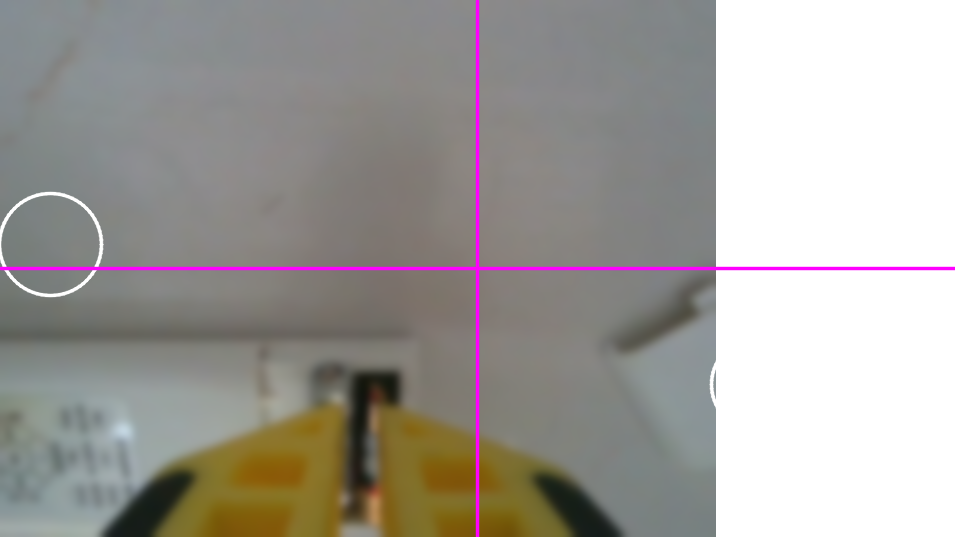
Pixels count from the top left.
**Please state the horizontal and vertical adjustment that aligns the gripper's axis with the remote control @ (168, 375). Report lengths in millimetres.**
46 millimeters to the left and 2 millimeters up

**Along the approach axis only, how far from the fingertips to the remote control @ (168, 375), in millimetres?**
about 13 millimeters

